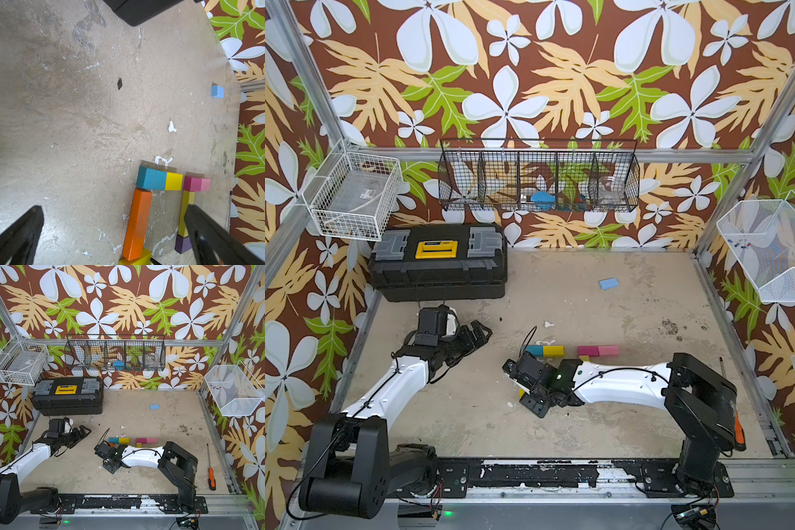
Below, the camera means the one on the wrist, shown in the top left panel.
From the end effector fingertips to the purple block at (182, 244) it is 30.8 centimeters.
